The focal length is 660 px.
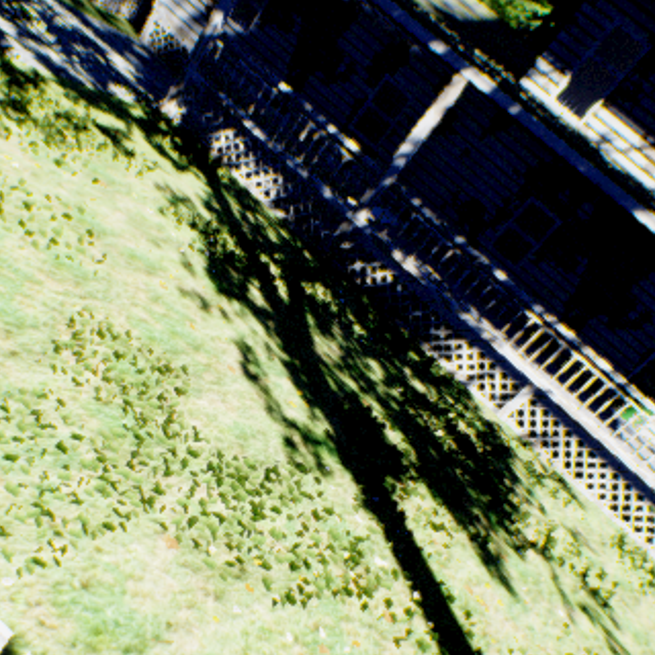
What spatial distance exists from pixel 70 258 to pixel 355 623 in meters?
4.69

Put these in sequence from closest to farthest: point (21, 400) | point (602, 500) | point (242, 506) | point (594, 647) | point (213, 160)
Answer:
point (21, 400), point (242, 506), point (594, 647), point (602, 500), point (213, 160)

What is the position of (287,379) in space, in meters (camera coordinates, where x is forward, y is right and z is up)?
(8.21, -0.53, -0.71)

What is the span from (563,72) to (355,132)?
5192mm

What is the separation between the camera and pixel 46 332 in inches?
219

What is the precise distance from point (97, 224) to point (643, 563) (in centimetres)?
1120

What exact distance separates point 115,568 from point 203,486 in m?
1.40

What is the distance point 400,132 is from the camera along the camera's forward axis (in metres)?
19.0

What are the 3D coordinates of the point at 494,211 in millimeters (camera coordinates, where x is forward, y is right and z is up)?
(18377, 4204, 2767)

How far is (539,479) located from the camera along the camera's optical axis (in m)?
11.9

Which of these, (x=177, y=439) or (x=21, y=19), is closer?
(x=177, y=439)

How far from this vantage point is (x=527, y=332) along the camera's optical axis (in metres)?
18.3

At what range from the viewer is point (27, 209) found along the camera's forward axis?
7.22 metres

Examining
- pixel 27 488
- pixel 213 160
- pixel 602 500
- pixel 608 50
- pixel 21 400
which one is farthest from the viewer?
pixel 608 50

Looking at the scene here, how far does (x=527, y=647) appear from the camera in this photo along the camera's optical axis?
6.73 meters

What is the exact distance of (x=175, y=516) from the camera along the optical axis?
4.73m

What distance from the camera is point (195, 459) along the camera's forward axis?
5513mm

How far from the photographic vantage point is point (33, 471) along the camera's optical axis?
415 cm

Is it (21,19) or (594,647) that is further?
(21,19)

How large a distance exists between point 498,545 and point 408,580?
268cm

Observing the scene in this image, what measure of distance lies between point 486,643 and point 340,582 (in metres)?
1.89

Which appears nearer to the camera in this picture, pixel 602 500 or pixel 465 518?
pixel 465 518

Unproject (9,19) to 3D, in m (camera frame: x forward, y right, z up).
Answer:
(13.13, -6.14, 5.72)
